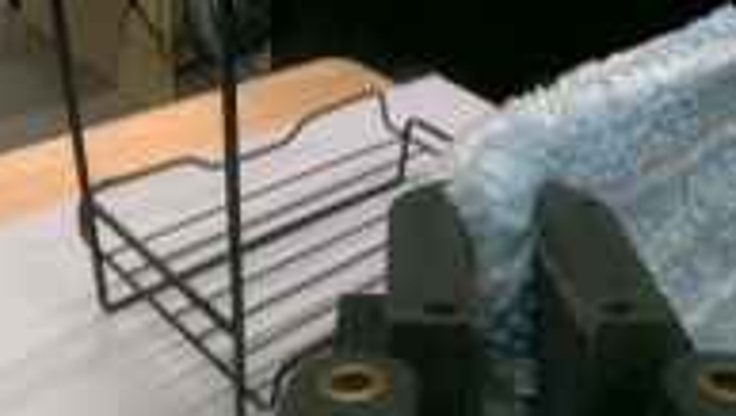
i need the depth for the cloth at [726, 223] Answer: 139 mm
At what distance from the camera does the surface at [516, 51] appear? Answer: 1507 mm
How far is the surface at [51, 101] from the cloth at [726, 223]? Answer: 1835 mm
